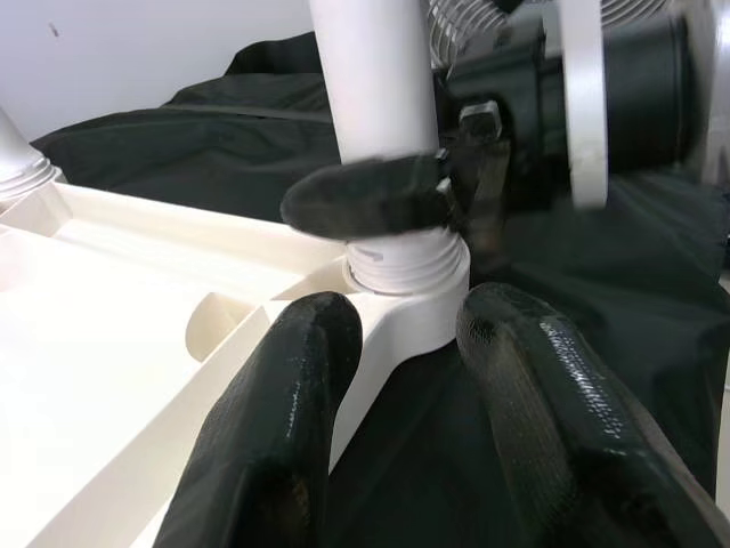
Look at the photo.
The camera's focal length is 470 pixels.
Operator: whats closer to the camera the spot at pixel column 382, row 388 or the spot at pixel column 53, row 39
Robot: Going with the spot at pixel column 382, row 388.
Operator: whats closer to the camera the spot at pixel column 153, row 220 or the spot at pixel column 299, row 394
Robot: Going with the spot at pixel column 299, row 394.
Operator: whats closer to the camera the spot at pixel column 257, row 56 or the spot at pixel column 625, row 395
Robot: Going with the spot at pixel column 625, row 395.
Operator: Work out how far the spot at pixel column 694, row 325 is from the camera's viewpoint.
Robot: Roughly 22.2 cm from the viewpoint.
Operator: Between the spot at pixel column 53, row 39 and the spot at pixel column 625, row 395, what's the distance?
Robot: It's about 65.1 cm.
